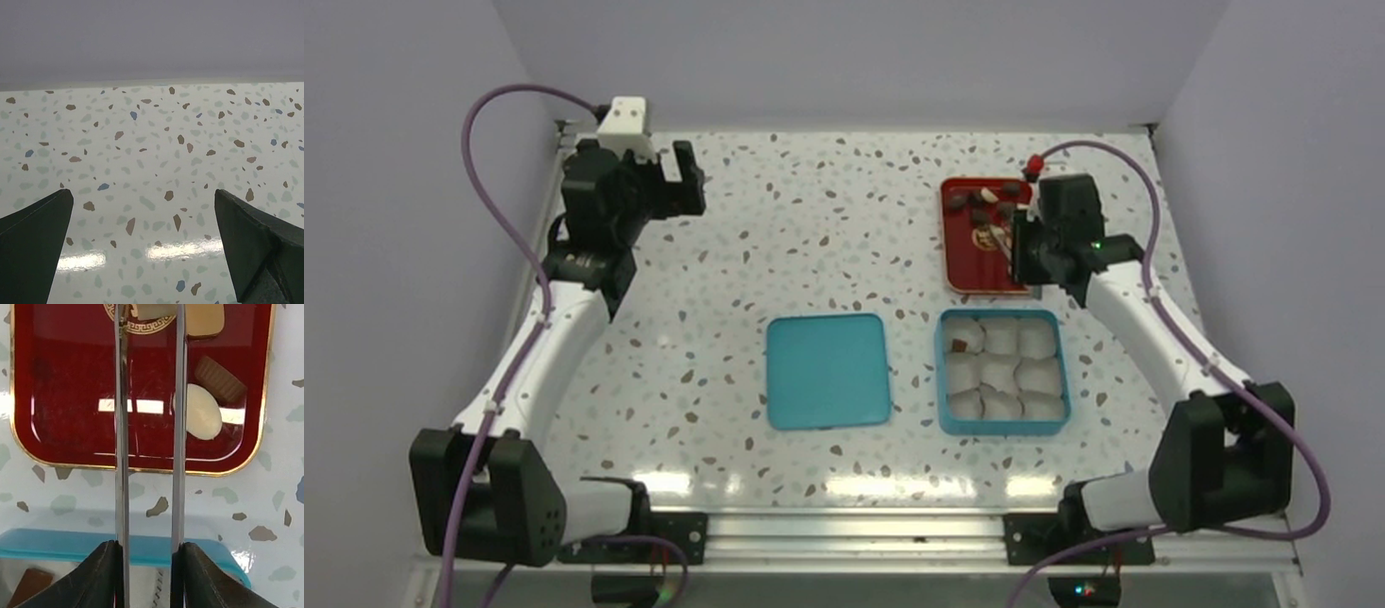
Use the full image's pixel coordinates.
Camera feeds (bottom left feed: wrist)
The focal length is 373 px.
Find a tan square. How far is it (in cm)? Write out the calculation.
Position in the image: (204, 312)
Edges: (186, 315), (224, 313)
Span in the image = sqrt((224 - 186)**2 + (315 - 313)**2) = 38 px
Real span ~ 2.5 cm
Depth = focal length * real span / span in the image = 373 * 2.5 / 38 = 24.5 cm
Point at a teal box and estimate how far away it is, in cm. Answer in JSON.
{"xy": [79, 547], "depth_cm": 24.0}
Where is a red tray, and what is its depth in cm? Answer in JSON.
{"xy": [60, 388], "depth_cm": 25.9}
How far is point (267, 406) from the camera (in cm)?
26.3
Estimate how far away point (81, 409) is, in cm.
26.2
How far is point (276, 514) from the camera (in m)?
0.276
